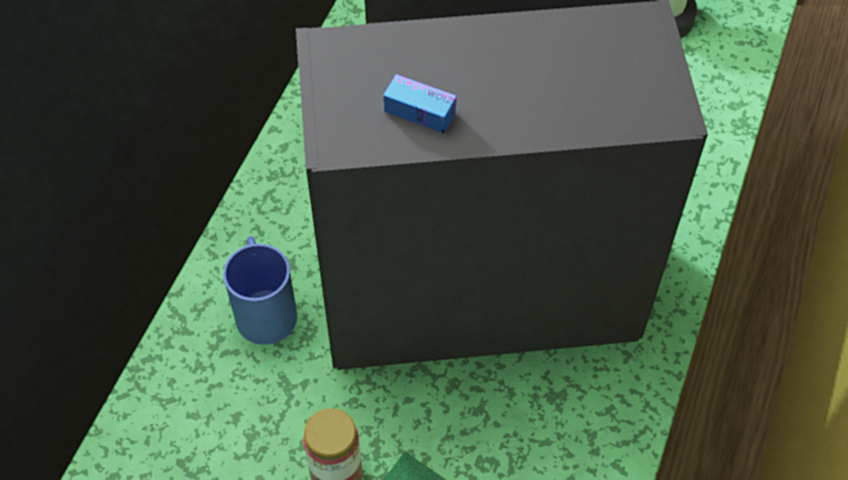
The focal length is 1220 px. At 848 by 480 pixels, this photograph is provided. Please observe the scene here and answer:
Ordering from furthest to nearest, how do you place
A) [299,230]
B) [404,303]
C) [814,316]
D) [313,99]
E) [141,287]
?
[814,316] → [141,287] → [299,230] → [404,303] → [313,99]

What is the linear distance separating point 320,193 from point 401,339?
330 millimetres

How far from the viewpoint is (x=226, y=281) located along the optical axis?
146.7 cm

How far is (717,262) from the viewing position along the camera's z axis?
1616mm

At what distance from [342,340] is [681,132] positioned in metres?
0.50

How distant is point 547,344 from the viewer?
1.53 metres

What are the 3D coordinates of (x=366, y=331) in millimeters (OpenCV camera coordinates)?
(-69, 109, 1452)

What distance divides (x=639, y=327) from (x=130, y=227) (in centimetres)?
76.3

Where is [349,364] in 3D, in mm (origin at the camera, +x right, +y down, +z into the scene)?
(-93, 155, 1520)

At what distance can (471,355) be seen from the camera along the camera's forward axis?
1535mm

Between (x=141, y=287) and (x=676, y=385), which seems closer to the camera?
(x=676, y=385)

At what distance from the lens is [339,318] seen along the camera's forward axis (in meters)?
1.42

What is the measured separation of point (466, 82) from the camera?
1232mm

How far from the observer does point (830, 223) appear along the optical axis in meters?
2.31

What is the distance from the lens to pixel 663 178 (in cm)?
124.6

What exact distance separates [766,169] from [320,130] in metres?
1.59

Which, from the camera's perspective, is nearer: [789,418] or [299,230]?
[299,230]
